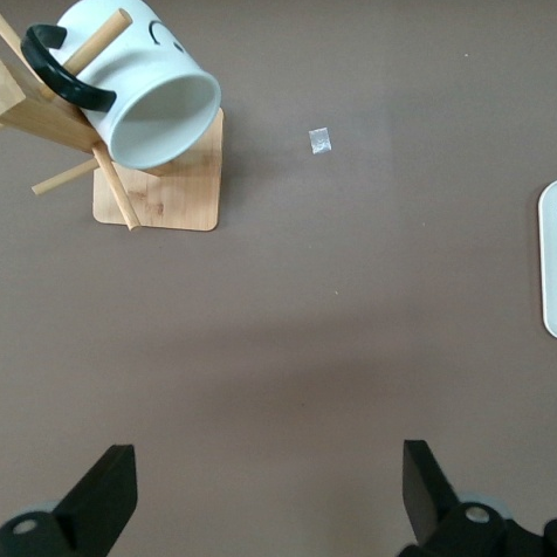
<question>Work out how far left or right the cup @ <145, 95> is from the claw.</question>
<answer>I'd say 9.0 centimetres to the left.</answer>
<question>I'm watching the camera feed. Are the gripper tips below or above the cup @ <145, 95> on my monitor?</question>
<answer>In the picture, the gripper tips are below the cup @ <145, 95>.</answer>
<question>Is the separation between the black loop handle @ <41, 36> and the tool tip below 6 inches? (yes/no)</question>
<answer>No</answer>
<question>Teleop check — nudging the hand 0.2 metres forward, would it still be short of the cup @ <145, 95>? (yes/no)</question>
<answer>No</answer>
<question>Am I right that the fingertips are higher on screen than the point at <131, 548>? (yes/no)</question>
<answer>Yes.</answer>
